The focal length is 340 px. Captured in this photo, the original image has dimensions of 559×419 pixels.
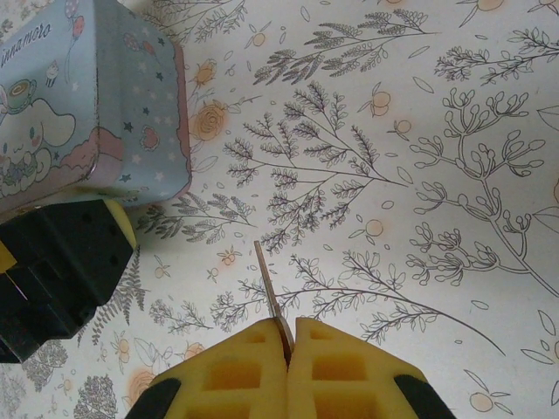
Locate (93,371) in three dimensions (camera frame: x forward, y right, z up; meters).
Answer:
(0.274, -0.154, -0.132)

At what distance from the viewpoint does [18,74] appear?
0.730ft

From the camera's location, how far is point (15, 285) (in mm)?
165

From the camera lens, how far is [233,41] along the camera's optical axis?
240 mm

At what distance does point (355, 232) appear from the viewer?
183mm

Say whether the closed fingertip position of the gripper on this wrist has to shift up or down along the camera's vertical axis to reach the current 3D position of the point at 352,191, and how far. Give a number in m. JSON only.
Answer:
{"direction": "up", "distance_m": 0.045}

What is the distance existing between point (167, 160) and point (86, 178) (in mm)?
57

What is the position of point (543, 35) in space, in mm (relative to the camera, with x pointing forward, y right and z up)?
(151, 117, 78)

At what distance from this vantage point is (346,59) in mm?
197

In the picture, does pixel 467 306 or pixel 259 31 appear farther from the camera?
pixel 259 31

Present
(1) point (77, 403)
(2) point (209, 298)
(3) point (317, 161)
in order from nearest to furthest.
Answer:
1. (3) point (317, 161)
2. (2) point (209, 298)
3. (1) point (77, 403)

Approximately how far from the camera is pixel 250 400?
0.058m

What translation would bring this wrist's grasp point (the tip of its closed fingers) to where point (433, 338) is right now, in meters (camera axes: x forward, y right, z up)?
(0.066, 0.070, -0.025)

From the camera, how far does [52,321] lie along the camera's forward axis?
167mm

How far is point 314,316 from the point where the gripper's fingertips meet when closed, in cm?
10.0

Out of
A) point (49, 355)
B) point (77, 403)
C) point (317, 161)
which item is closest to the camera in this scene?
point (317, 161)

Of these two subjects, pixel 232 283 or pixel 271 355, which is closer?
pixel 271 355

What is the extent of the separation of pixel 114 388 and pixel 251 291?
5.88 inches

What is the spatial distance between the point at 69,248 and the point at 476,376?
0.662 ft

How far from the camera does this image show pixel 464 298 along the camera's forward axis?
6.11 inches

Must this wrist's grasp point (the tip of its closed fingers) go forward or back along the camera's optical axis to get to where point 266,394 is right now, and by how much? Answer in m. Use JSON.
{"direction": "back", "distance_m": 0.034}

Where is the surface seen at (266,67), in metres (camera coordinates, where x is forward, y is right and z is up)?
(0.223, -0.010, 0.093)

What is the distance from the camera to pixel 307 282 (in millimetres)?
193

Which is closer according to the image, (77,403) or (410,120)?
(410,120)

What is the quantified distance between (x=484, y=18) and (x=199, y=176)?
0.188 m

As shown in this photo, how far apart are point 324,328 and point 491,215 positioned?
112mm

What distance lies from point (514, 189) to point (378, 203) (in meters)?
0.060
